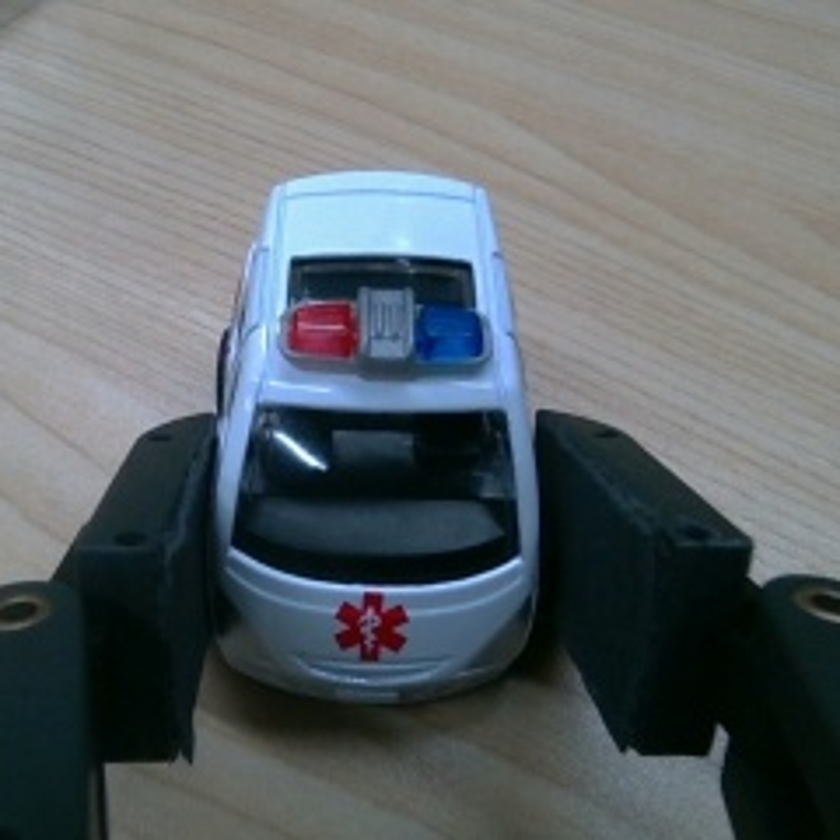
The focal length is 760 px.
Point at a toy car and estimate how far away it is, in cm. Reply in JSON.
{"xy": [376, 484], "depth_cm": 7.9}
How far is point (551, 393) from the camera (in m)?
0.125
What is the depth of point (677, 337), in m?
0.131
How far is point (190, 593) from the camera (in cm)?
7.6
